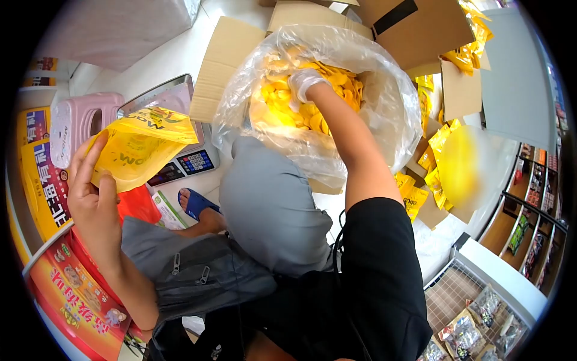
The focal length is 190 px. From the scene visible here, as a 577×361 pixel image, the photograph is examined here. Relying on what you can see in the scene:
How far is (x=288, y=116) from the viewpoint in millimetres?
520

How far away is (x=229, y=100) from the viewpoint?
355mm

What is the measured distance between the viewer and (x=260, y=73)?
36.2 cm

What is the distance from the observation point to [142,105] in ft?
1.42

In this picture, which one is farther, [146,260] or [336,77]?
[336,77]

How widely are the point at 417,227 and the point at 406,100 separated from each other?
78.8 cm

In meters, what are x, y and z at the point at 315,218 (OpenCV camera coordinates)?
(0.042, 0.067, 0.301)

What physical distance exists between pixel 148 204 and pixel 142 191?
55 millimetres

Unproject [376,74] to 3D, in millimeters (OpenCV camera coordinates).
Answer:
(262, -311, 458)

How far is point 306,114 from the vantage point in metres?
0.53

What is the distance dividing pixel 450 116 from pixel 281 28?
0.47 m

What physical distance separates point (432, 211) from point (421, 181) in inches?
9.06

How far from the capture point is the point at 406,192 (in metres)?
0.72

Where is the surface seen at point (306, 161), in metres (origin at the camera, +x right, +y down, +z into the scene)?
(0.041, -0.042, 0.484)

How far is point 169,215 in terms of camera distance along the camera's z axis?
0.61 meters

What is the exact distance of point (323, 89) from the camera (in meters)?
0.38

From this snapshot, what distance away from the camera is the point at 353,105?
1.825 feet

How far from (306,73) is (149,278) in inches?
22.41

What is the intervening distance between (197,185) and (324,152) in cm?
45.8
